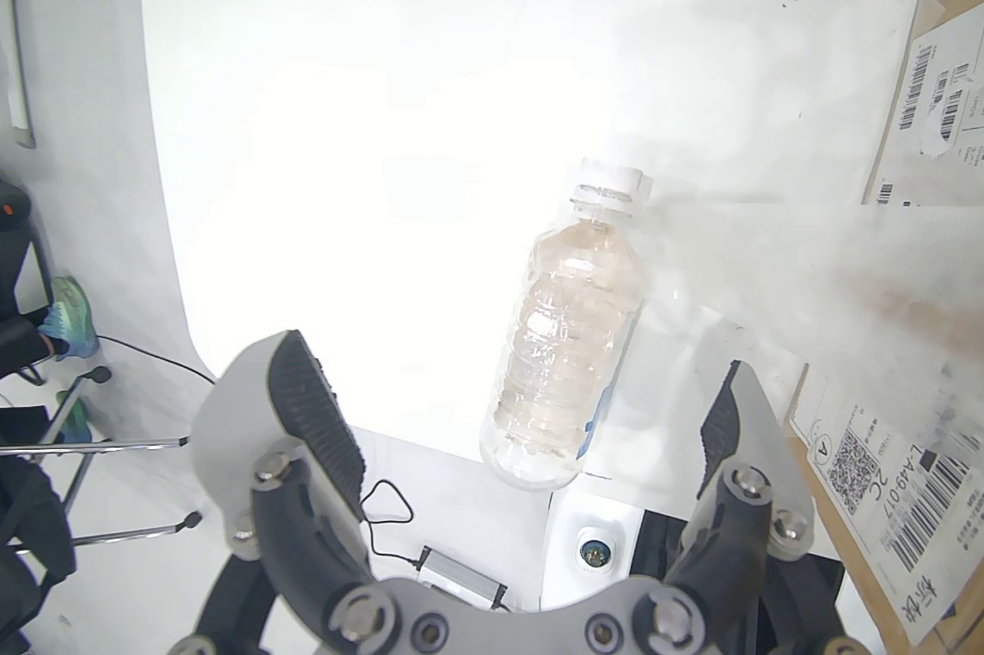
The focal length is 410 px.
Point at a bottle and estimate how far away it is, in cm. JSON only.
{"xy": [584, 279], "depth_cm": 19.5}
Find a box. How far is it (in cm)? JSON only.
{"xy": [932, 578], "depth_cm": 11.4}
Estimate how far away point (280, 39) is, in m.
0.24
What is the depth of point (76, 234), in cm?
119.5
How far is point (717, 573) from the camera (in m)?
0.07
